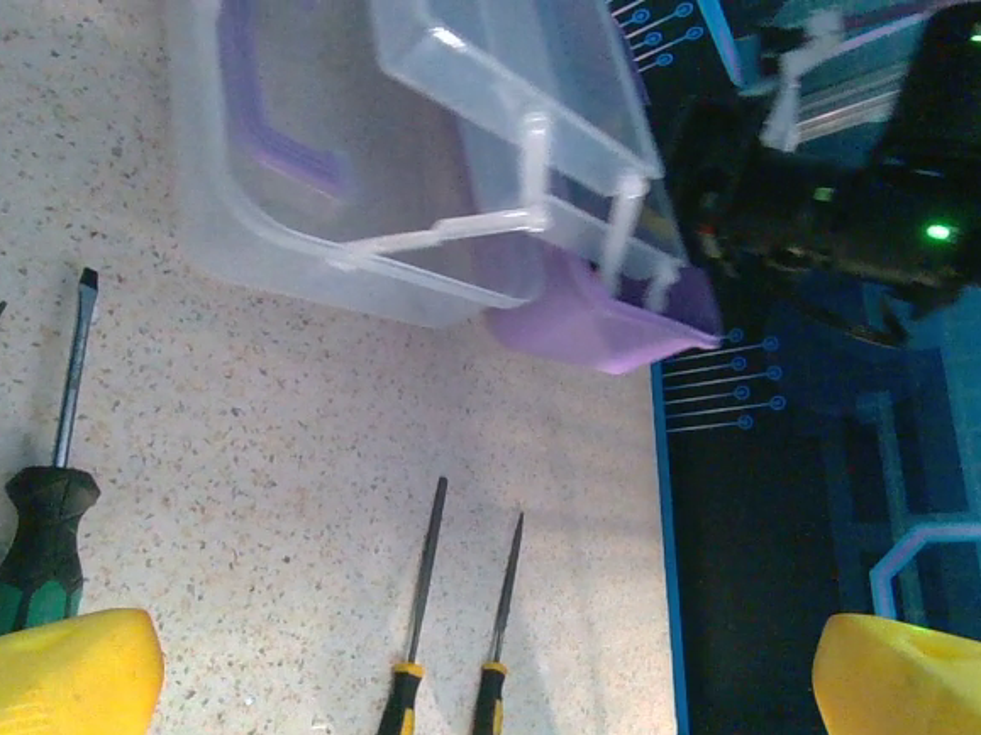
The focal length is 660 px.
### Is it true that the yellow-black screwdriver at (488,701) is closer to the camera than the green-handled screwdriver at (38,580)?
No

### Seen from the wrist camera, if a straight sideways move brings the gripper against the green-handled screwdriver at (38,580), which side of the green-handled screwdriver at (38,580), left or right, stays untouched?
Left

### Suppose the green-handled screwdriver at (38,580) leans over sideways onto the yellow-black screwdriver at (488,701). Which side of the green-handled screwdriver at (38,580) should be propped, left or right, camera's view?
Right

